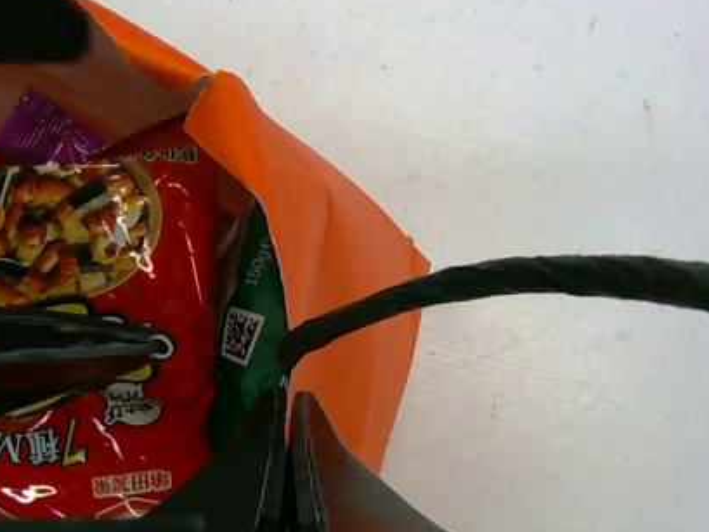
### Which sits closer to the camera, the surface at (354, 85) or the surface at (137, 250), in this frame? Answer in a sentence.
Looking at the surface at (354, 85) and the surface at (137, 250), the camera sits closer to the surface at (137, 250).

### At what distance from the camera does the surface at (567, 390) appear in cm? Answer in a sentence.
The distance from the camera to the surface at (567, 390) is 38.1 centimeters.

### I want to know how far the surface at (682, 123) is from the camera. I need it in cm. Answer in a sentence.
In camera coordinates, the surface at (682, 123) has a depth of 41.5 centimeters.

